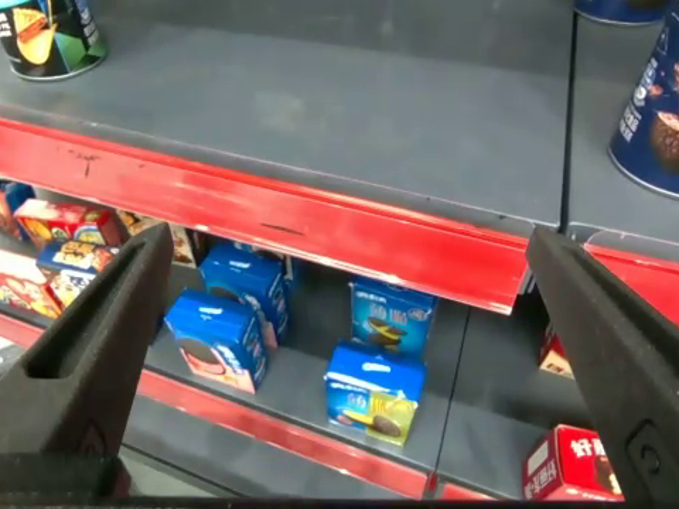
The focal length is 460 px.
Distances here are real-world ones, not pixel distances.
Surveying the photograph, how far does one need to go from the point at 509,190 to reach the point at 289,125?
13.1 centimetres

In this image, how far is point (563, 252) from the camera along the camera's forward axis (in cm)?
11.2

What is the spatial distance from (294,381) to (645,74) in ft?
1.65

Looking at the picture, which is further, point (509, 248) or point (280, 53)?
point (280, 53)

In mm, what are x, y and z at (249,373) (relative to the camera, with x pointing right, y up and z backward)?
(-110, -144, -561)

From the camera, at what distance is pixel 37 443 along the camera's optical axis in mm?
63

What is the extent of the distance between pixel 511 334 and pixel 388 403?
241 millimetres

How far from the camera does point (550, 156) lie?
0.26m

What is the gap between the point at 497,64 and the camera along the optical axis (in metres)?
0.32

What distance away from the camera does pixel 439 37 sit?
34.1 cm

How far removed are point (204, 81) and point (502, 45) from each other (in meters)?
0.21

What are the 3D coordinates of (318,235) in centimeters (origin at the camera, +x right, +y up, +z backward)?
(-1.2, 1.1, -25.8)

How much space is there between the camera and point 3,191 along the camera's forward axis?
68.7 cm

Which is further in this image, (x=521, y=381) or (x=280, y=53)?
(x=521, y=381)

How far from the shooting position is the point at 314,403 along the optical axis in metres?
0.59

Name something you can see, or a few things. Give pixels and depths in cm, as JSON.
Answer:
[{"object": "green-blue chip can", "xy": [47, 36], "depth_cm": 29.7}]

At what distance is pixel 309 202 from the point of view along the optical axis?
0.822 feet
